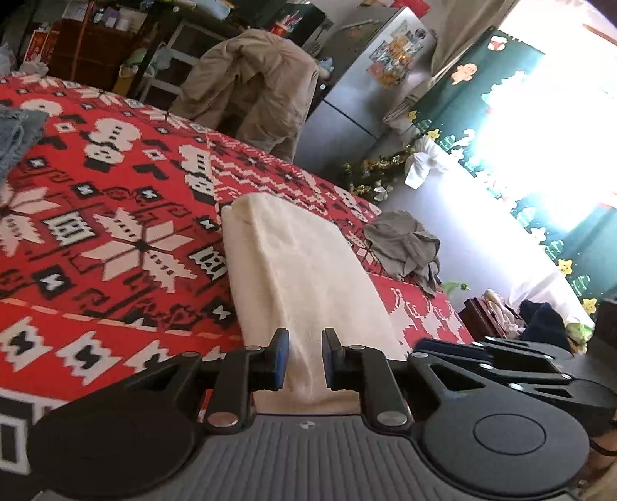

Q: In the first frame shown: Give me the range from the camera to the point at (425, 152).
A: 143 cm.
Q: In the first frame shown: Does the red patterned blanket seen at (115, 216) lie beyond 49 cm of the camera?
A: No.
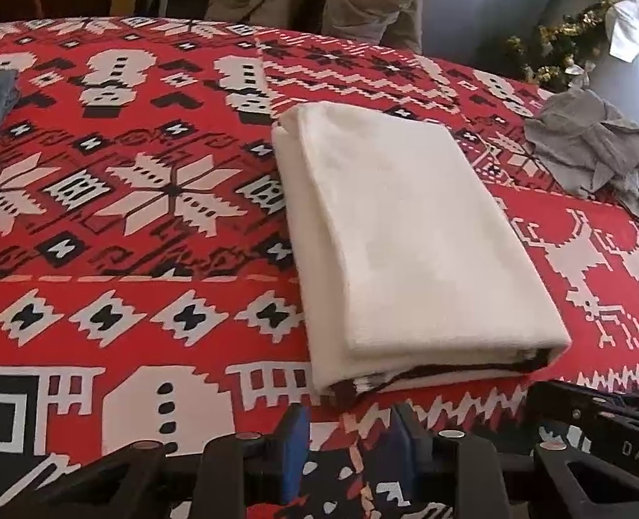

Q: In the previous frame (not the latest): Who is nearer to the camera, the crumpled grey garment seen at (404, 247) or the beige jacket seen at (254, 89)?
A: The crumpled grey garment.
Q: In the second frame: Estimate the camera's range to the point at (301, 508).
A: 18 cm.
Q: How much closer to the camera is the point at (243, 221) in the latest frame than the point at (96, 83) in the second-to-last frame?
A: 69 cm.
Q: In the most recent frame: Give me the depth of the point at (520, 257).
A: 27 cm.
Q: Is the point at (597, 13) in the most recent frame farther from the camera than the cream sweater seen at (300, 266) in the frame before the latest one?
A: Yes.
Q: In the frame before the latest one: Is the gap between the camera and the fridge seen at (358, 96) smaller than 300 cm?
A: Yes.
